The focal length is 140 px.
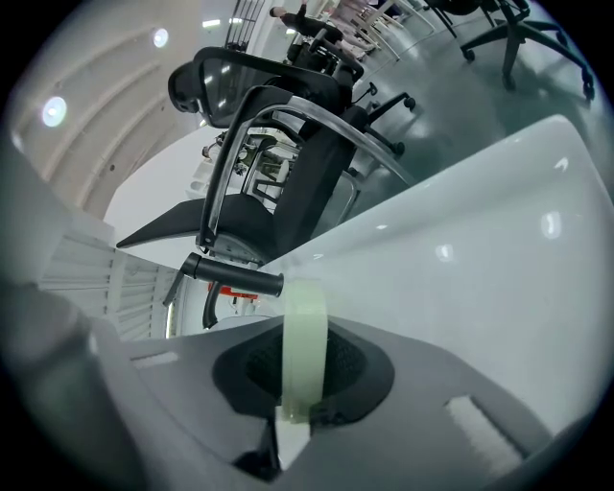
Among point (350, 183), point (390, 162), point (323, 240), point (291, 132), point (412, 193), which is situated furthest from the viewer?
point (350, 183)

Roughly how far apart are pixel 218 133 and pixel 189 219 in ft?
12.286

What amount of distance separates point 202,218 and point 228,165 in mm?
117

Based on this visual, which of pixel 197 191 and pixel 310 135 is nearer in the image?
pixel 310 135

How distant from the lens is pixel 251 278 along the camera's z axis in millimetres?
232

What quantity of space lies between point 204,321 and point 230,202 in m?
0.451

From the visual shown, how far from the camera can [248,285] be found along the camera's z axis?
0.229 meters

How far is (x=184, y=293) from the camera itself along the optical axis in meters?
3.114

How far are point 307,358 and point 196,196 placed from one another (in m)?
2.966

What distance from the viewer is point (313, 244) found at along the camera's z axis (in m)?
0.166

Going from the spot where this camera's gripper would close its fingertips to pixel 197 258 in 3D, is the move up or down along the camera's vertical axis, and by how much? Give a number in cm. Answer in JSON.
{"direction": "up", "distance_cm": 2.7}

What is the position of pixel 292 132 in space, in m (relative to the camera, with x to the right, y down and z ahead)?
(-0.089, -0.575, 0.649)

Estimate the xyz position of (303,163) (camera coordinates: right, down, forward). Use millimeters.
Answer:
(-19, -278, 472)

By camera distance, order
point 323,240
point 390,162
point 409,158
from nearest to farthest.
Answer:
point 323,240 → point 390,162 → point 409,158

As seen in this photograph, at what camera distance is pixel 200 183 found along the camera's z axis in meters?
2.097

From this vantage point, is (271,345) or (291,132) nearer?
(271,345)

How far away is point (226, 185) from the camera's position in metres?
0.252

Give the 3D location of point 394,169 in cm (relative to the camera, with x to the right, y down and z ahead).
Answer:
(22.3, -19.0, 31.9)

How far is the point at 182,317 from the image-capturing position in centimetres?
290.5

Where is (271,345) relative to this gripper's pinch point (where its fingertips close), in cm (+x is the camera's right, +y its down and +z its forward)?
(-1.4, 0.5, -3.8)

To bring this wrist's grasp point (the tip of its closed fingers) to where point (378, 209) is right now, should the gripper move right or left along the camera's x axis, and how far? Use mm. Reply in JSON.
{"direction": "right", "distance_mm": 53}

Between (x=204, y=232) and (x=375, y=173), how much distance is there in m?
0.858

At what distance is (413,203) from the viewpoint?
67mm

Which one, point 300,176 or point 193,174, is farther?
point 193,174

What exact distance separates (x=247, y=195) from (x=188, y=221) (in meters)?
0.404

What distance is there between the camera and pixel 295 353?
6.7cm

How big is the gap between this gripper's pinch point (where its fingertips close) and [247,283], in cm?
15.6
